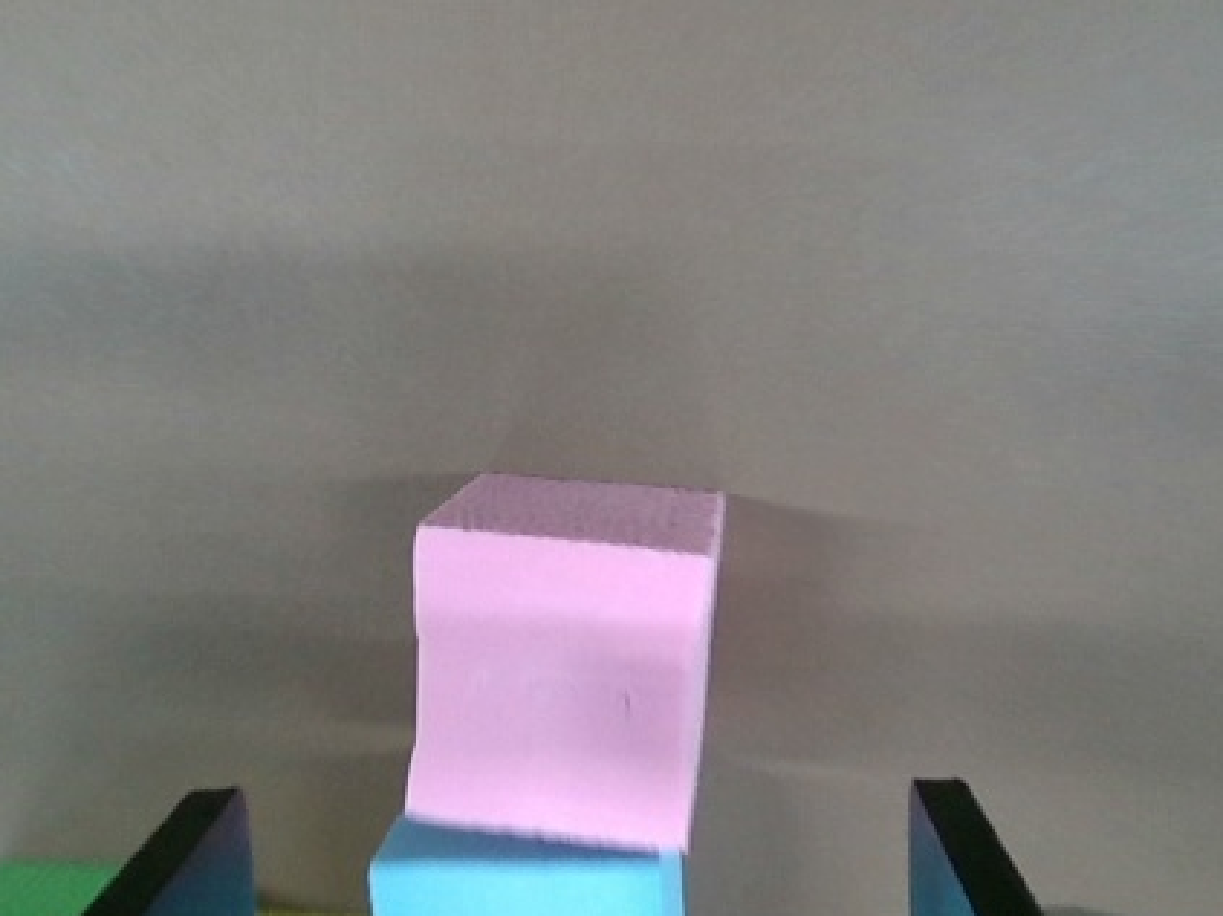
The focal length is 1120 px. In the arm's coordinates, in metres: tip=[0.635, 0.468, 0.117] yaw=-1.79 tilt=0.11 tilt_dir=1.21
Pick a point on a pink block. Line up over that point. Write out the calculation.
Pink block: pixel (568, 593)
Going straight down, the gripper lands at: (627, 678)
Error right in the picture ~ -0.011 m
Error up in the picture ~ 0.017 m
Picture right, in the arm's axes = (cos(yaw), sin(yaw)) = (cos(-1.79), sin(-1.79)) = (-0.217, -0.976)
Picture up, in the arm's axes = (-sin(yaw), cos(yaw)) = (0.976, -0.217)
Move = error right * picture right + error up * picture up = -0.011 * (-0.217, -0.976) + 0.017 * (0.976, -0.217) = (0.019, 0.007) m
Target = tip + move = (0.635, 0.468) + (0.019, 0.007) = (0.654, 0.475) m
Distance to move = sqrt(0.019**2 + 0.007**2) = 0.02025 m
Lined up before moving (within 0.02 m)? 0.02025 >= 0.02, so no
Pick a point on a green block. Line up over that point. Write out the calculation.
Green block: pixel (21, 897)
Going straight down, the gripper lands at: (627, 678)
Error right in the picture ~ -0.166 m
Error up in the picture ~ -0.080 m
Picture right, in the arm's axes = (cos(yaw), sin(yaw)) = (cos(-1.79), sin(-1.79)) = (-0.217, -0.976)
Picture up, in the arm's axes = (-sin(yaw), cos(yaw)) = (0.976, -0.217)
Move = error right * picture right + error up * picture up = -0.166 * (-0.217, -0.976) + (-0.080) * (0.976, -0.217) = (-0.042, 0.179) m
Target = tip + move = (0.635, 0.468) + (-0.042, 0.179) = (0.593, 0.647) m
Distance to move = sqrt((-0.042)**2 + 0.179**2) = 0.184 m
Lined up before moving (within 0.02 m)? 0.184 >= 0.02, so no
